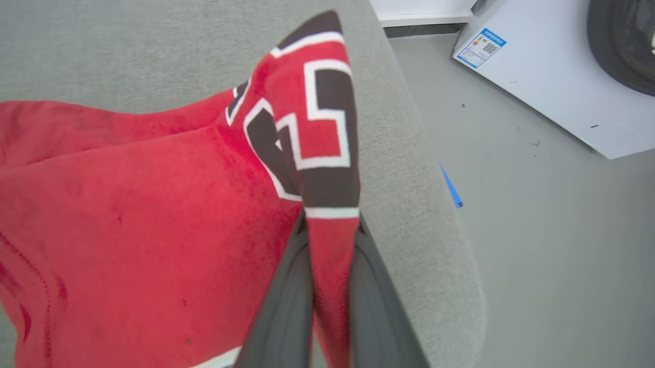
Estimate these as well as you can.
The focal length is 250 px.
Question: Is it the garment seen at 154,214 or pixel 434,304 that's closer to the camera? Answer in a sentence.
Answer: The nearer to the camera, of the garment seen at 154,214 and pixel 434,304, is the garment seen at 154,214.

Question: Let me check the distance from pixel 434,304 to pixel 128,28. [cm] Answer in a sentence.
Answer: Between pixel 434,304 and pixel 128,28, the distance is 33.0 cm.

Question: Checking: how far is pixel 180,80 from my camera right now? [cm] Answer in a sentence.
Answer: The distance from the camera to pixel 180,80 is 19.0 cm.

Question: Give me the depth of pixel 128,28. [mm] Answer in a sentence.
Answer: From where the picture was taken, pixel 128,28 is about 194 mm away.

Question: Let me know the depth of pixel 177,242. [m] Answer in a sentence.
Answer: The z-distance from the camera to pixel 177,242 is 0.149 m.

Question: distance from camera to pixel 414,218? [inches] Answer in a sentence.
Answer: In this image, the depth of pixel 414,218 is roughly 8.5 in.

